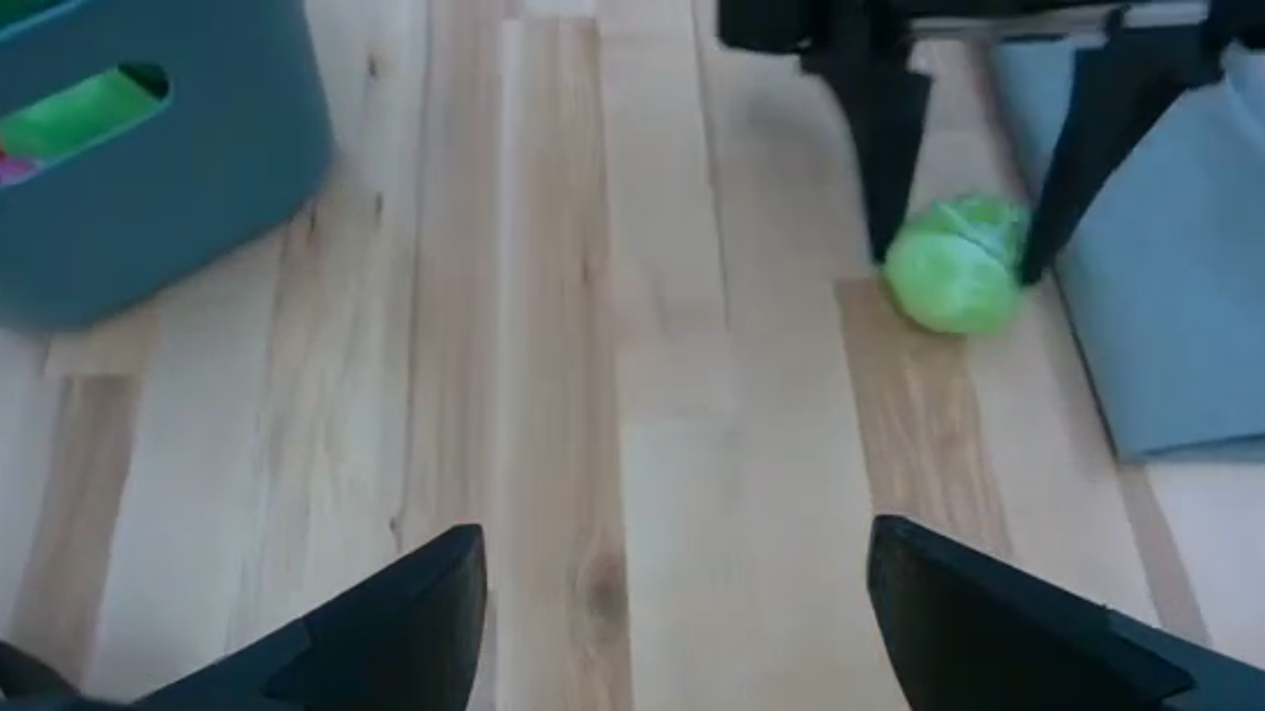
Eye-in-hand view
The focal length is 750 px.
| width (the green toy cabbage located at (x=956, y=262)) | 4.6 cm |
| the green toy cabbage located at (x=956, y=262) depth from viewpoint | 26.2 cm |
